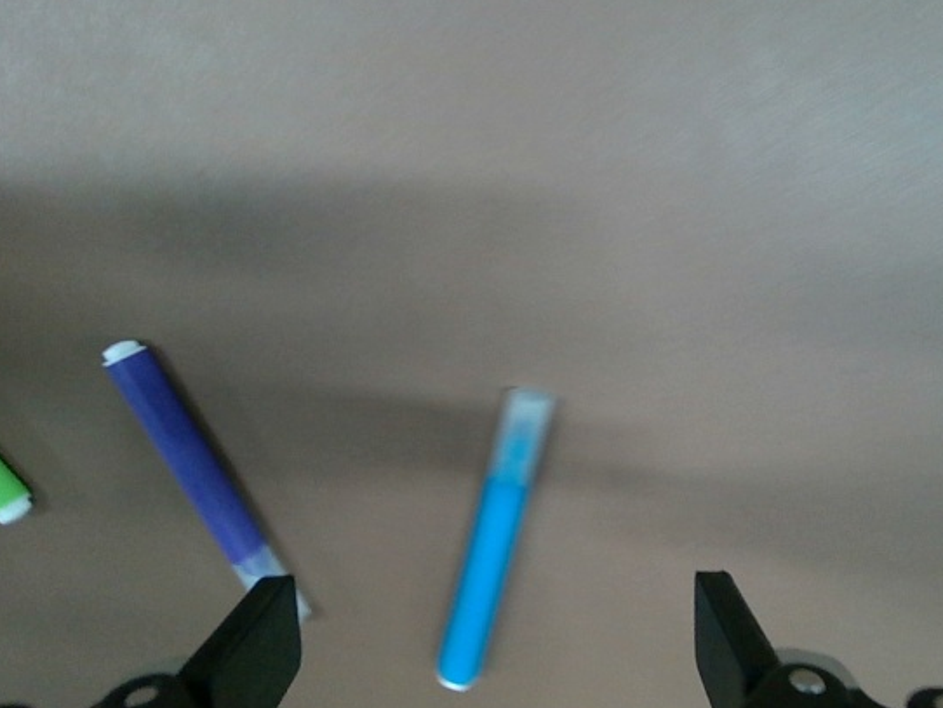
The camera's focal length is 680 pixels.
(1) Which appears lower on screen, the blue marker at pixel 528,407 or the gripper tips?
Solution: the gripper tips
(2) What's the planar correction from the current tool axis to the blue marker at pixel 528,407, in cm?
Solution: right 0.7, up 2.3
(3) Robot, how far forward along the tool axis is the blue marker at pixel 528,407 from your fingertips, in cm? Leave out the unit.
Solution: 9.4
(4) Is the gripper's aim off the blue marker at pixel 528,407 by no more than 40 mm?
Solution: yes
